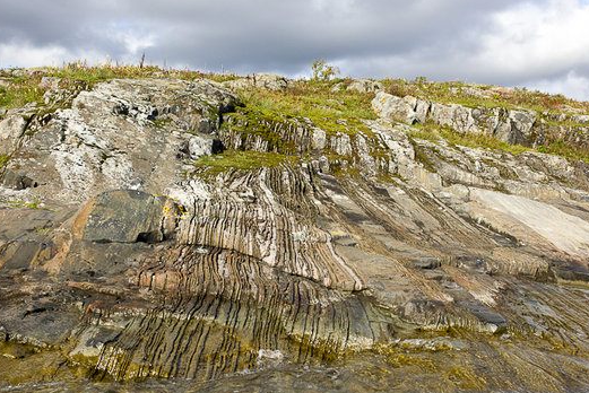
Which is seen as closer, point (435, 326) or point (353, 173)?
point (435, 326)

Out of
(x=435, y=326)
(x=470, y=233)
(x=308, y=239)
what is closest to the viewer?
(x=435, y=326)

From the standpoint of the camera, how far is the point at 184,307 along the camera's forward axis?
7645 millimetres

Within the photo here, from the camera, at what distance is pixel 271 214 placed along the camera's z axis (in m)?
11.8

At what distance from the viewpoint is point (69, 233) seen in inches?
370

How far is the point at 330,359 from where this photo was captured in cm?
718

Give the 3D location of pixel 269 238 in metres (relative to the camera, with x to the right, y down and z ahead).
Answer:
(-0.66, 1.09, 10.54)

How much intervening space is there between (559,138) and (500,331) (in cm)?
2490

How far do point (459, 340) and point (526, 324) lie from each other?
73.9 inches

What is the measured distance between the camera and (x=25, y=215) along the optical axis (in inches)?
425

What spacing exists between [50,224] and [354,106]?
25.5 metres

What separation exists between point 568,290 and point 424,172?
8.56 metres

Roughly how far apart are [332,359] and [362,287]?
7.51 ft

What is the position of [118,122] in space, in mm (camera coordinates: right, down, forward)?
(-6835, -2858, 15639)

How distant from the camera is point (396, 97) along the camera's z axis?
30.1m

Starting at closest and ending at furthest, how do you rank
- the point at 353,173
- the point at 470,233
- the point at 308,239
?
the point at 308,239
the point at 470,233
the point at 353,173

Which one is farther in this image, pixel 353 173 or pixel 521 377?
pixel 353 173

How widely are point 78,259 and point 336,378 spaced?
237 inches

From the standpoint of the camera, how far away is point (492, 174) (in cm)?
2026

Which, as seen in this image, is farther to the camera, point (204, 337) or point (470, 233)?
point (470, 233)

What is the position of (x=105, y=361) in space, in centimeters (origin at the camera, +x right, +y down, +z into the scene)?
(-296, 259, 625)

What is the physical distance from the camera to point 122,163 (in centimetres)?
1401

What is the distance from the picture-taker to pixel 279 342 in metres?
7.37
